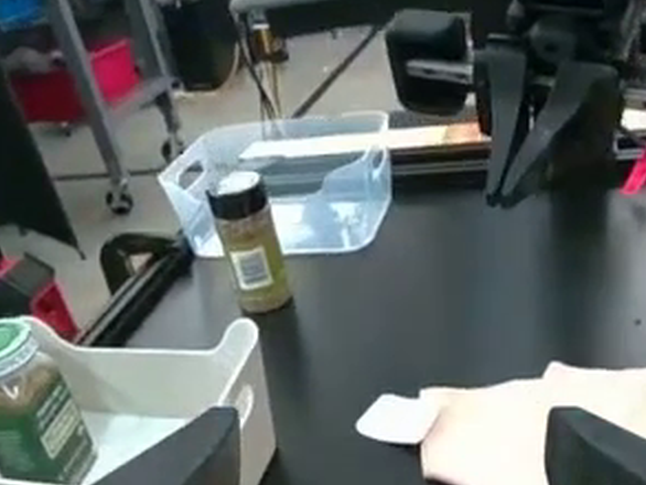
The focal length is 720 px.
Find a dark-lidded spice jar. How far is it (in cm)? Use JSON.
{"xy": [239, 201], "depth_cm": 52.6}
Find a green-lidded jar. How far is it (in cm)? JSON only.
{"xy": [18, 402], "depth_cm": 39.2}
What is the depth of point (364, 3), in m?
1.006
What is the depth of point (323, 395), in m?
0.474
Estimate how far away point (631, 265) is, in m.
0.531
